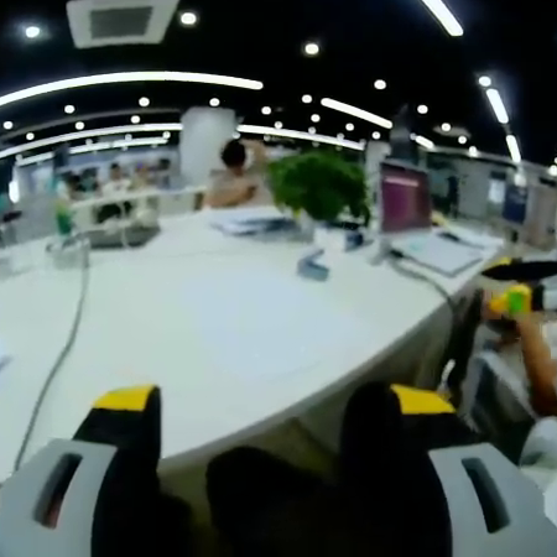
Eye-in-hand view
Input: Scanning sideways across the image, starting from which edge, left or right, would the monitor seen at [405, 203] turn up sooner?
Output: right
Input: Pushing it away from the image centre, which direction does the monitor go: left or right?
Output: right
